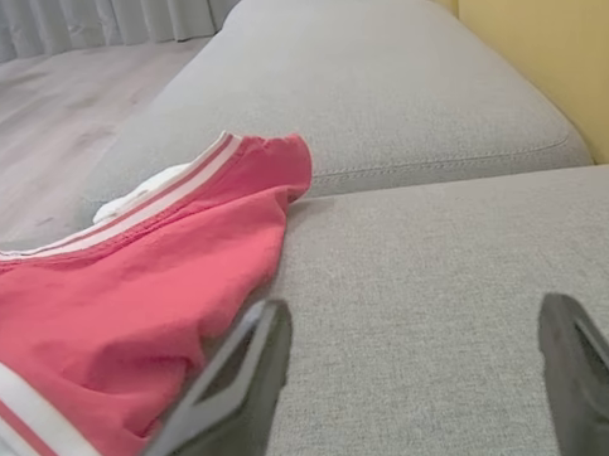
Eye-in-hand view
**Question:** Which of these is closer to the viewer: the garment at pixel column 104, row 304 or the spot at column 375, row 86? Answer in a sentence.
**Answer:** The nearer to the camera, of the garment at pixel column 104, row 304 and the spot at column 375, row 86, is the garment at pixel column 104, row 304.

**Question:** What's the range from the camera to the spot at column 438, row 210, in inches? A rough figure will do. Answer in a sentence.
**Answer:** In camera coordinates, the spot at column 438, row 210 has a depth of 16 in.

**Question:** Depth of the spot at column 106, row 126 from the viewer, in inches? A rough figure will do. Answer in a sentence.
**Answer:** Seen from the camera, the spot at column 106, row 126 lies at a depth of 88 in.

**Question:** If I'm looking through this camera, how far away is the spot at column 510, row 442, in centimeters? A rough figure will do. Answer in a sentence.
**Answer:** The distance between the lens and the spot at column 510, row 442 is 22 cm.

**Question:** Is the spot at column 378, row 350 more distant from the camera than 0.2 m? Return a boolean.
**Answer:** True

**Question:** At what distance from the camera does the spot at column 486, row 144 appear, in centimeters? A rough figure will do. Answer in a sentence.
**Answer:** The camera sees the spot at column 486, row 144 at a depth of 63 cm.

